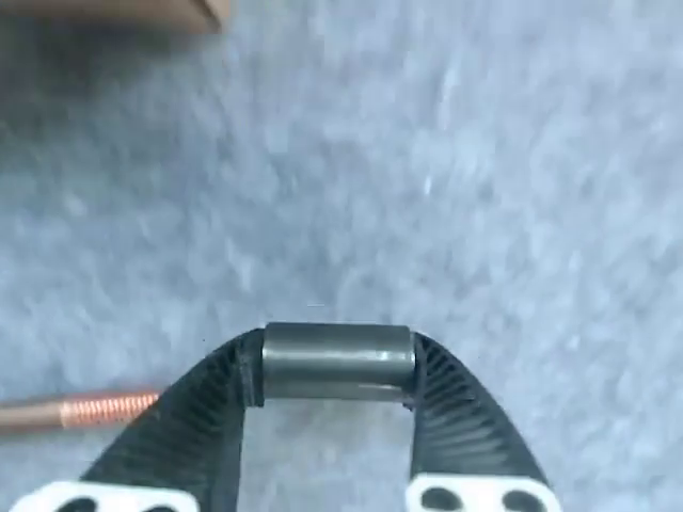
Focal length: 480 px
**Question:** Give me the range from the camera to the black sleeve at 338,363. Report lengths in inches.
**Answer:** 4.3 inches

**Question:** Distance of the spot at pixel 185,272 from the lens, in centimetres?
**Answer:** 14.1 centimetres

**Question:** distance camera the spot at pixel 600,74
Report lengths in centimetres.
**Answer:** 13.0 centimetres

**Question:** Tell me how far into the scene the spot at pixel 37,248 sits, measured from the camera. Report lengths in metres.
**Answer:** 0.141 metres

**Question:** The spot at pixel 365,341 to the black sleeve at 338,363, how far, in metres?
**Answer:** 0.008 metres

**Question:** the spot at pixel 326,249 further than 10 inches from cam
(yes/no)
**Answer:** no

